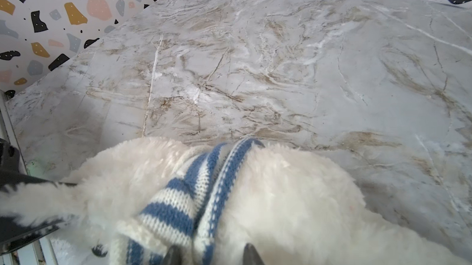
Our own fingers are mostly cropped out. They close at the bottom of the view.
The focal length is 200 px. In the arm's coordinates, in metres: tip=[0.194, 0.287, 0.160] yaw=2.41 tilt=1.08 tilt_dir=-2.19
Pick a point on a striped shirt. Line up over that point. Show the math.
Striped shirt: pixel (174, 208)
Where the gripper would land: (209, 255)
Offset right in the picture ≈ -0.013 m
Offset up in the picture ≈ 0.017 m
Picture right, in the arm's axes = (cos(yaw), sin(yaw)) = (cos(2.41), sin(2.41)) = (-0.744, 0.668)
Picture up, in the arm's axes = (-sin(yaw), cos(yaw)) = (-0.668, -0.744)
Move = offset right × picture right + offset up × picture up = -0.013 × (-0.744, 0.668) + 0.017 × (-0.668, -0.744) = (-0.002, -0.021) m
Goal = tip + move = (0.194, 0.287) + (-0.002, -0.021) = (0.192, 0.266) m
Distance to move = √((-0.002)² + (-0.021)²) = 0.021 m
Lined up already (within 0.02 m)? 0.021 ≥ 0.02, so no
